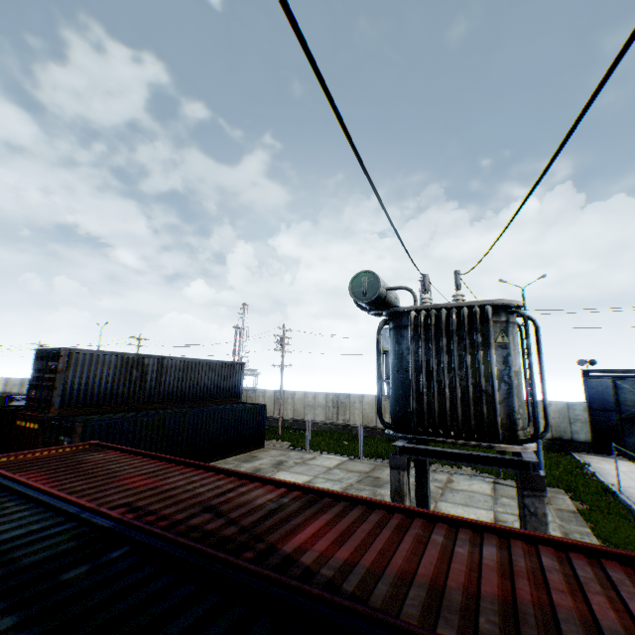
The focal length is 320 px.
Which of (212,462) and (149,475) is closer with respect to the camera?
(149,475)

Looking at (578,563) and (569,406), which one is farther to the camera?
(569,406)

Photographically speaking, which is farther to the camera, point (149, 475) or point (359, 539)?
point (149, 475)

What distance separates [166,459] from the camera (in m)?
7.34

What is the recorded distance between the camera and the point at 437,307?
22.3 ft

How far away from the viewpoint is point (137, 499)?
5.11 metres

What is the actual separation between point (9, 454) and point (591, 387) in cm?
3239

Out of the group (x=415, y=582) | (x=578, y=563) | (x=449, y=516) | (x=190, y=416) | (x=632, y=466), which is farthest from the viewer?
(x=632, y=466)

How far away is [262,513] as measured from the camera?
4684 mm

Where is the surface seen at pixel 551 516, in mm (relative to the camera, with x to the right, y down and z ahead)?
(8808, 7499, 11969)

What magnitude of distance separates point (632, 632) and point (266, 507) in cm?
410

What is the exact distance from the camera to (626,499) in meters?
14.0

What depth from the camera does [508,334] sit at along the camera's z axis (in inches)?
249

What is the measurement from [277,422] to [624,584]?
31.2 meters

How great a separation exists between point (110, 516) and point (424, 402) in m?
5.32

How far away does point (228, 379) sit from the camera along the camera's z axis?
2331cm

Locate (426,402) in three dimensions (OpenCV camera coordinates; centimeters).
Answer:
(212, 165, 619)

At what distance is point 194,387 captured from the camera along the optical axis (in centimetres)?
2061

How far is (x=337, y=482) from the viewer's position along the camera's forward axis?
1526cm

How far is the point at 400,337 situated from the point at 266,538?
471 cm

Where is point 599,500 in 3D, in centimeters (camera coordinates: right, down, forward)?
(1234, 800, 1388)

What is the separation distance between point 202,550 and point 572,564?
13.5 ft

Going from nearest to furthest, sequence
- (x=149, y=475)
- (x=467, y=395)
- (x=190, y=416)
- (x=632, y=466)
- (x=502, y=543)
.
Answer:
(x=502, y=543), (x=467, y=395), (x=149, y=475), (x=190, y=416), (x=632, y=466)
